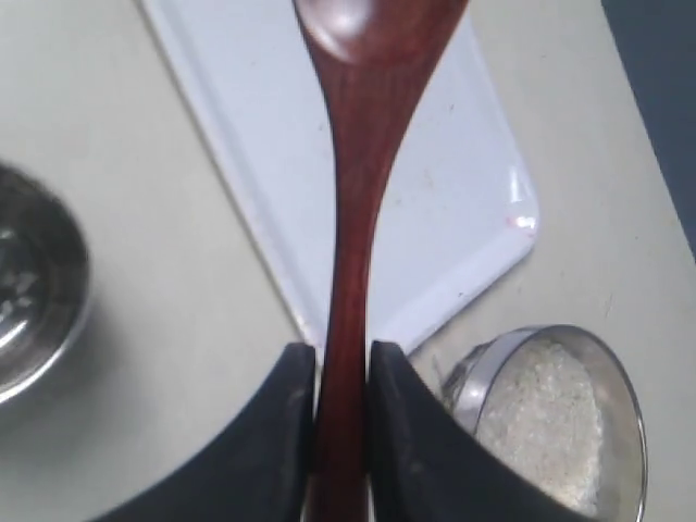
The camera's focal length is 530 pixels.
Tell me: pixel x=516, y=91 or pixel x=450, y=259, which is nearer the camera?
=> pixel x=450, y=259
Which has the larger distance to the camera, pixel x=694, y=300 or pixel x=355, y=161?
=> pixel x=694, y=300
For this image, determine the depth of pixel x=197, y=111. I need it in centimetres. Digits only.
=> 25.3
In this picture, how far from the camera is pixel x=348, y=314? I need it in centimetres. Digits only.
=> 9.9
What distance separates pixel x=330, y=422 from the camera? I need it in centimetres. Digits only.
=> 9.7
